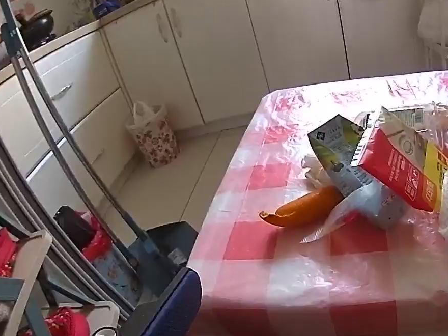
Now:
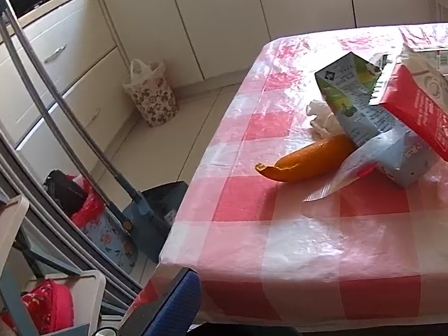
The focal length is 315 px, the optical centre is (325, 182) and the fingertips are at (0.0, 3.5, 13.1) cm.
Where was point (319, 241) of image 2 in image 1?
[313, 275]
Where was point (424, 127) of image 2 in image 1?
[395, 182]
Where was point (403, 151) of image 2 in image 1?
[380, 201]
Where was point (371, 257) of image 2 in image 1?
[355, 288]
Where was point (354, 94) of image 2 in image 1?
[341, 152]
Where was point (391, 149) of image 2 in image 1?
[370, 199]
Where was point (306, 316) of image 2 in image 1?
out of view
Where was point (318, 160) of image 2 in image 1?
[312, 208]
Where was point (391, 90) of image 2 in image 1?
[368, 153]
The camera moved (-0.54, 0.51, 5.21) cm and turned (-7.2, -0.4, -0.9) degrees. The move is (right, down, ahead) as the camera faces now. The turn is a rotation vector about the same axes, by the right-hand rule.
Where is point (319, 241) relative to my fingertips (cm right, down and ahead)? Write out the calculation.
Match in image 1: (313, 275)
Lens distortion: small
Corrected for the turn = (313, 275) rotated by (7.2, 0.4, 0.9) degrees = (314, 233)
Disparity in y = 233 − 241 = -8 px, too small to triangulate
Estimated depth ≈ 22.7 cm
Right of the camera = (x − centre x) × depth / focal length = (319 − 325) × 22.7 / 315 = -0.4 cm
Down from the camera = (y − centre y) × depth / focal length = (241 − 182) × 22.7 / 315 = 4.3 cm
From the fingertips = (right, down, depth) − fingertips = (-0.4, 4.3, 22.7) − (0.0, 3.5, 13.1) = (-0.4, 0.8, 9.6) cm
Would closing now pinch that exact spot? no
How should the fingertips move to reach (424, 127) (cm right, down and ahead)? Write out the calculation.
Match in image 1: (395, 182)
Lens distortion: too large to triangulate
Estimated depth ≈ 19.2 cm
Right of the camera ≈ 6.3 cm
Down from the camera ≈ -3.5 cm
From the fingertips = (right, down, depth) − fingertips = (6.3, -3.5, 19.2) − (0.0, 3.5, 13.1) = (6.3, -7.0, 6.1) cm
Would closing now pinch that exact spot? no
